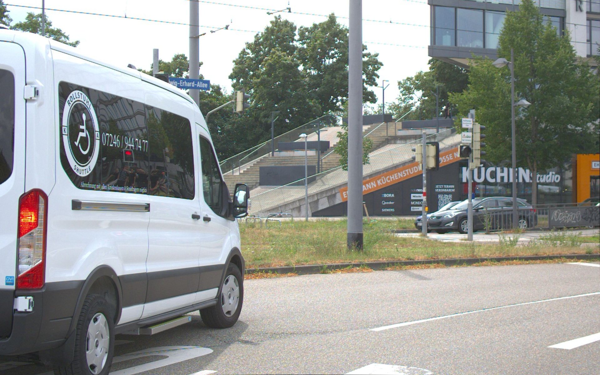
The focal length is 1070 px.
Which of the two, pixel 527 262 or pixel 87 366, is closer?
pixel 87 366

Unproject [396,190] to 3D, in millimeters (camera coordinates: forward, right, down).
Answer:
(64973, 5968, 411)

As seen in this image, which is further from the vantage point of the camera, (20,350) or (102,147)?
(102,147)

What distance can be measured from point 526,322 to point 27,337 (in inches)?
298

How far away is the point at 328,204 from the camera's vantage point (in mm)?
63143

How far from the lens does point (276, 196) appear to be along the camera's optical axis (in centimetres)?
6506

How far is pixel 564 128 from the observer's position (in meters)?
53.1

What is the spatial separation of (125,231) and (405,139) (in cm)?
6381

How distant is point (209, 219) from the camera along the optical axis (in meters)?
10.3

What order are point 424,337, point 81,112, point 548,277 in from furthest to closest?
point 548,277 → point 424,337 → point 81,112

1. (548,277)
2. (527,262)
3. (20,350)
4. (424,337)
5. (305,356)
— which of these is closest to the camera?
(20,350)

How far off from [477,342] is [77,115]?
5506mm

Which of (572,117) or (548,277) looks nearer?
(548,277)

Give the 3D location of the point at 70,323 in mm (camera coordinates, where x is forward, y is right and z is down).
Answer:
(7044, -1495, 915)

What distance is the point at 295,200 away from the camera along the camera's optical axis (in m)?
62.5

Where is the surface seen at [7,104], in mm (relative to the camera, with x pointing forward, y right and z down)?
(6514, -1764, -480)

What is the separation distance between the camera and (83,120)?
7.30 m

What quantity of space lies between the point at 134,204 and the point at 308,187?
56941mm

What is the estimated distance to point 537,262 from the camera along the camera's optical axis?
21061 millimetres

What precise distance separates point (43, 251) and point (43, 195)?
0.35 metres

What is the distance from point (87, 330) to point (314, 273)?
10330mm

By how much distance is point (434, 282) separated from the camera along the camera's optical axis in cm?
1707

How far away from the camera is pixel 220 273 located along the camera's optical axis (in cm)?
1066
